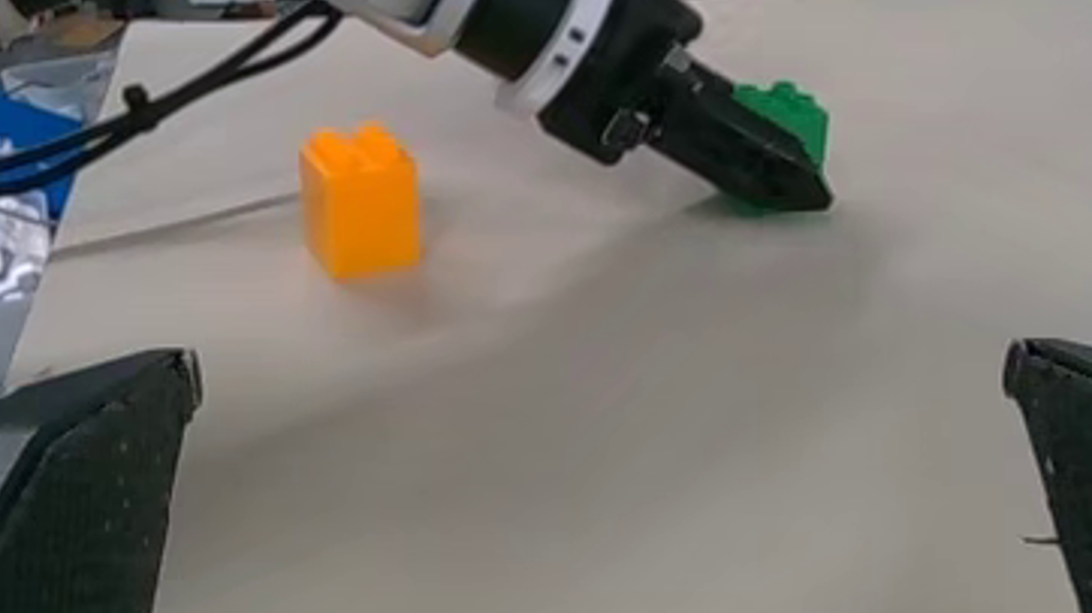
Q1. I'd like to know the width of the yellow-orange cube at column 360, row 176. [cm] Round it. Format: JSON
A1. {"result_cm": 4}

